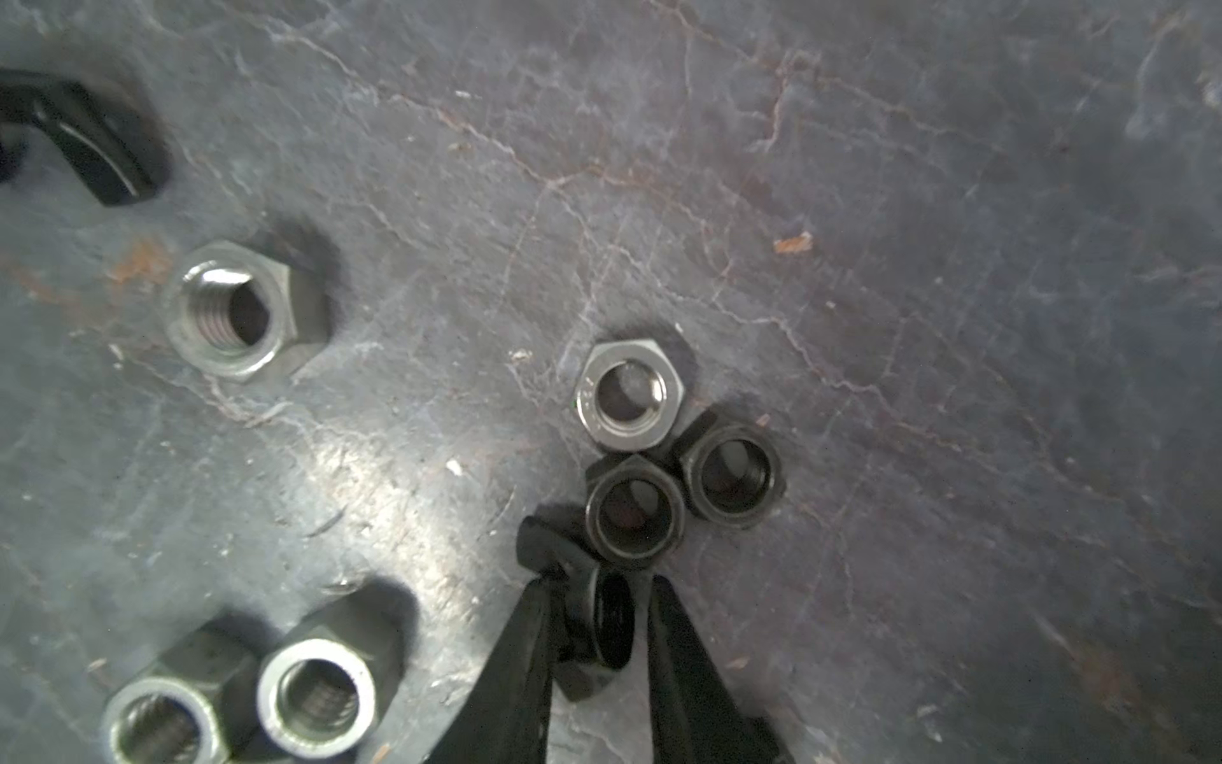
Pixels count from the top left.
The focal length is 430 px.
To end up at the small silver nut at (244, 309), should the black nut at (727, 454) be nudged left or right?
left
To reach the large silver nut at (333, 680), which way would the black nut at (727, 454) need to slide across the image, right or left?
left
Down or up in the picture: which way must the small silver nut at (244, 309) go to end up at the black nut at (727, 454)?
down
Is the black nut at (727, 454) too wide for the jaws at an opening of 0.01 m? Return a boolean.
true
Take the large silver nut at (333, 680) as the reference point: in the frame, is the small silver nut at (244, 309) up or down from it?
up
